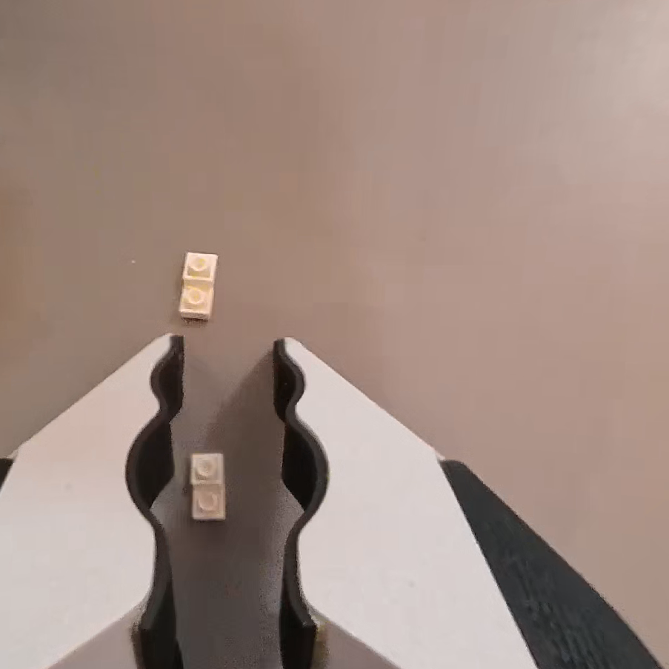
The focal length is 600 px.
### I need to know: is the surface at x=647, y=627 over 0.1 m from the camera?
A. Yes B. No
A. Yes

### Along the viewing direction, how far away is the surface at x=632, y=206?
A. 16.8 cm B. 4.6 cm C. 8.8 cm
A. 16.8 cm

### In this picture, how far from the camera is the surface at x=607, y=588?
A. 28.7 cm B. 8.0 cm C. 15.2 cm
C. 15.2 cm

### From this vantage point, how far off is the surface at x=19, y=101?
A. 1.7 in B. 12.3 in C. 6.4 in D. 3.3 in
C. 6.4 in

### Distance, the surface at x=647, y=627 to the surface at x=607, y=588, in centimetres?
1.2 cm

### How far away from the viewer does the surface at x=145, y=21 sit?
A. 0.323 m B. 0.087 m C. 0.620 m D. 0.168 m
D. 0.168 m

